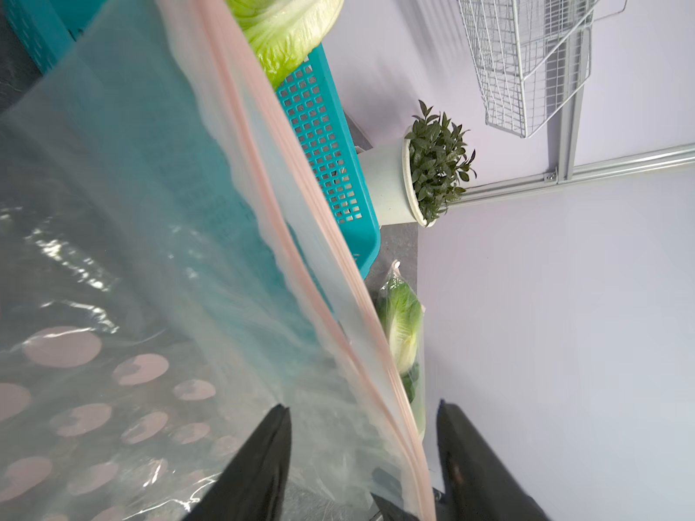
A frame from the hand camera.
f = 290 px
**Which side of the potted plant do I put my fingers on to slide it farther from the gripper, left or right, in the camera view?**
Left.

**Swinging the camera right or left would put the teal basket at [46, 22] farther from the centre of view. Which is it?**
Right.

